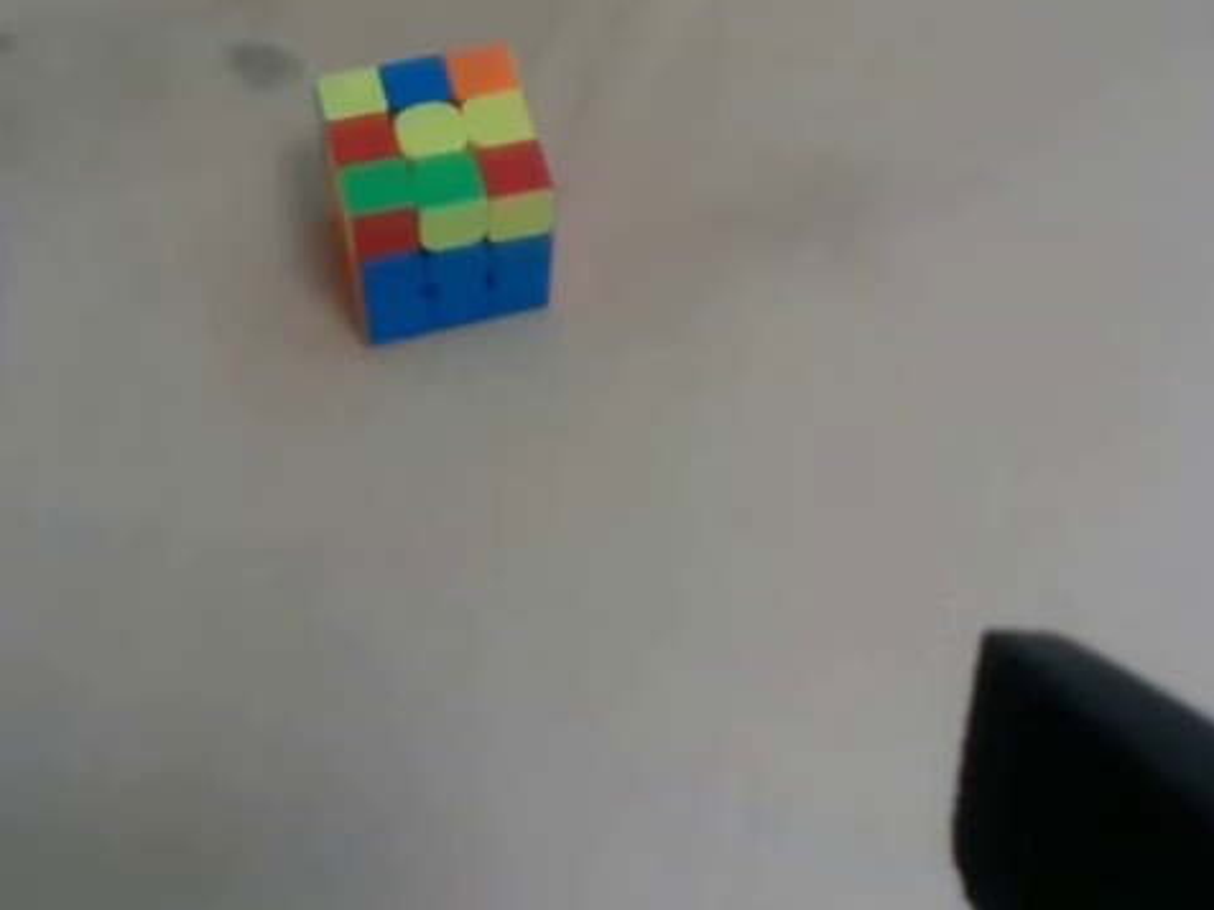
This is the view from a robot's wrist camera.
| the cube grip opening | 5.8cm. |
